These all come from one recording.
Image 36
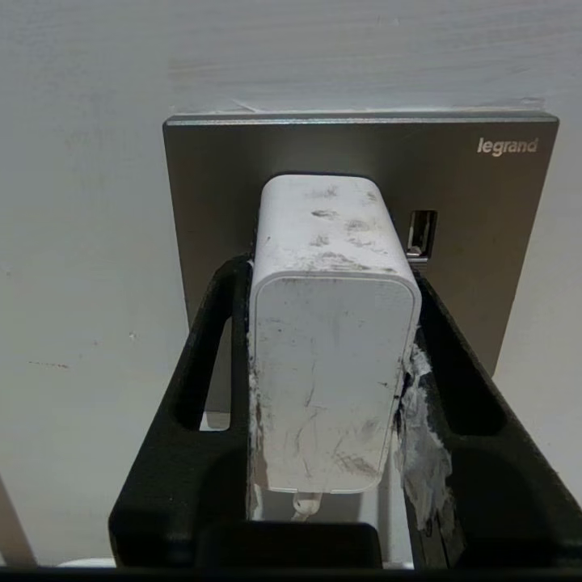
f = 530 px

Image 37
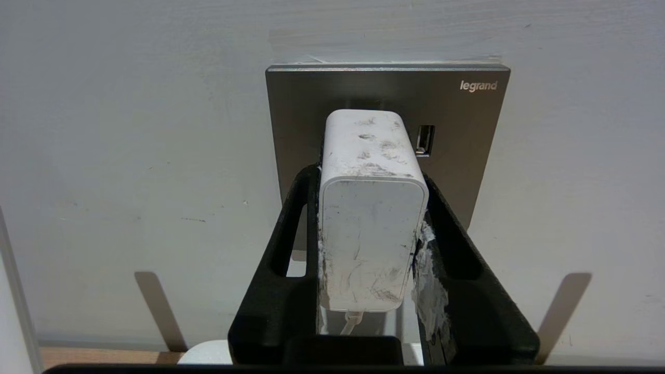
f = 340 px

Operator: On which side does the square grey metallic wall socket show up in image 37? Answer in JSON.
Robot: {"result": "right"}
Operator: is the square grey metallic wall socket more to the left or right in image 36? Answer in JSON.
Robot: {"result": "right"}
